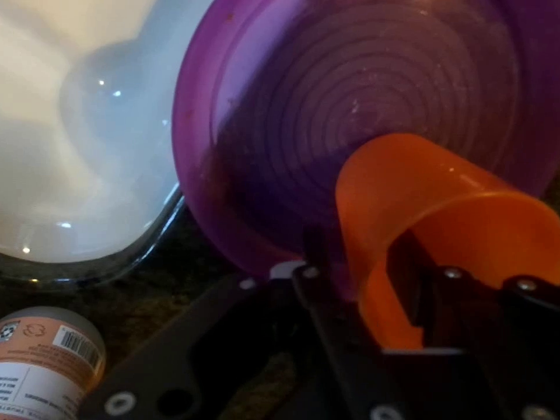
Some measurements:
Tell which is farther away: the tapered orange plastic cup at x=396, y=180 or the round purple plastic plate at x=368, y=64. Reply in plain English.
Checking the tapered orange plastic cup at x=396, y=180 against the round purple plastic plate at x=368, y=64, the farther from the camera turns out to be the round purple plastic plate.
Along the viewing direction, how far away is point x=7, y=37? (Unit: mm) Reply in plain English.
Point x=7, y=37 has a depth from the camera of 194mm.
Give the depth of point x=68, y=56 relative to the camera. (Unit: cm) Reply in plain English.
Point x=68, y=56 appears at a camera distance of 20.1cm.
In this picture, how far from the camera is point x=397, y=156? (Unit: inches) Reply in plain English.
Point x=397, y=156 appears at a camera distance of 7.0in.
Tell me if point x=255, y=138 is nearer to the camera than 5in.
no
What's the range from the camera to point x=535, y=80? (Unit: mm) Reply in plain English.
Along the camera's viewing axis, point x=535, y=80 is 200mm out.
